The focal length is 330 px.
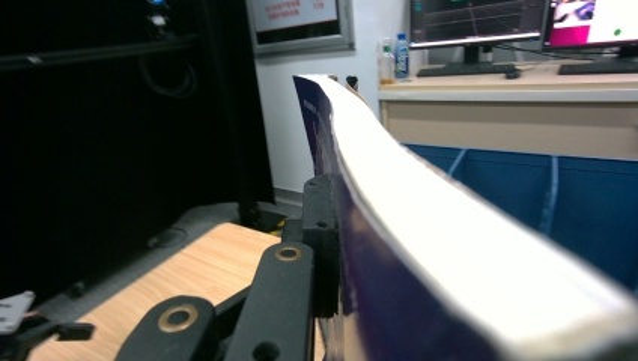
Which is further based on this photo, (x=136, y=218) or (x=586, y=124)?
(x=136, y=218)

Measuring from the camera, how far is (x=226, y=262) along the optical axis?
67.7 cm

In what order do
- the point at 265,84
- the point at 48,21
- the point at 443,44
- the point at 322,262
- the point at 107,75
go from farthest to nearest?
the point at 265,84, the point at 443,44, the point at 107,75, the point at 48,21, the point at 322,262

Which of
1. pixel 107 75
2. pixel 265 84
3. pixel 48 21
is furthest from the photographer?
pixel 265 84

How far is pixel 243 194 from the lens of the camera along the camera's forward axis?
1.873 m

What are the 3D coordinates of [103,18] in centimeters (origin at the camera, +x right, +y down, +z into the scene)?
(-83.6, -63.0, 126.1)

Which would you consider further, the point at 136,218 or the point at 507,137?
the point at 136,218

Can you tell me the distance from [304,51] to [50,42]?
3.367ft

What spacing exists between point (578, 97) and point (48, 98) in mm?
1914

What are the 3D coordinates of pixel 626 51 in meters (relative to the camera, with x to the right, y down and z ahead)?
(1.268, -0.528, 1.337)

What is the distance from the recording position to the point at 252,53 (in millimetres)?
1569

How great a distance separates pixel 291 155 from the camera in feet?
6.580

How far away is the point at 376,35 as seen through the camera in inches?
56.57

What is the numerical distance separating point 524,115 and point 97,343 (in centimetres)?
146.8

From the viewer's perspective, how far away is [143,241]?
1698mm

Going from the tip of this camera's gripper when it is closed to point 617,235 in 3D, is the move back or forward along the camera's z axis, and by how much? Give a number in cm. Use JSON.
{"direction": "forward", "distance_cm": 20.2}

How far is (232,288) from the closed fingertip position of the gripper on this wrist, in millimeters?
553

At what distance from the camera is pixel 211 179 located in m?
1.910

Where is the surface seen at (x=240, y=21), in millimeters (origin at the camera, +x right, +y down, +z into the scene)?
(-365, -745, 1527)

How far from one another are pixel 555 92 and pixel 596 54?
521mm

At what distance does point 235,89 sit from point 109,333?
133.8 cm

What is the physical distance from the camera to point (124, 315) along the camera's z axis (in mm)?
574

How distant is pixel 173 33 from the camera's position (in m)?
1.496

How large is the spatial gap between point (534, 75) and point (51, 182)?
1.993 m

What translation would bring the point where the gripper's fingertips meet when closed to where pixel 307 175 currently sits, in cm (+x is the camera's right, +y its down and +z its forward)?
(-7.1, -3.8, 189.4)

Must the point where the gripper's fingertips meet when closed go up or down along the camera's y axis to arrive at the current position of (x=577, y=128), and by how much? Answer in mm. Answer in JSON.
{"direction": "up", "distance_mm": 197}

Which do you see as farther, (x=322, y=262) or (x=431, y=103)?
(x=431, y=103)
